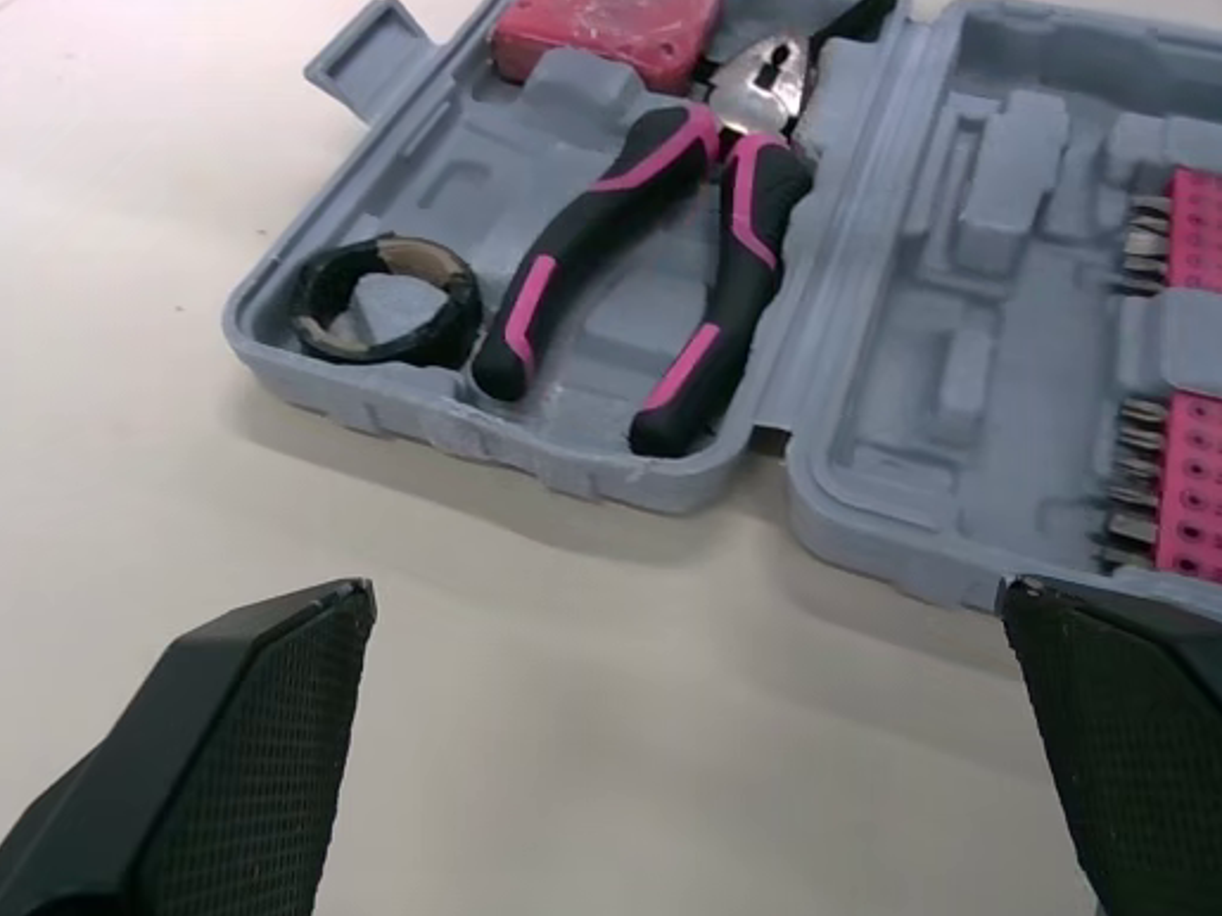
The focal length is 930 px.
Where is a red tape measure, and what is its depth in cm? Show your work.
Pixel: (608, 17)
Endpoints: (494, 27), (713, 27)
Size in pixels = 713 - 494 = 219 px
Physical size ≈ 6.5 cm
Distance from the camera = focal length × physical size / size in pixels = 930 × 6.5 / 219 = 27.6 cm
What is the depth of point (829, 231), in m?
0.223
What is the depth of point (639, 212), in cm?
22.7
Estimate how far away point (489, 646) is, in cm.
17.4
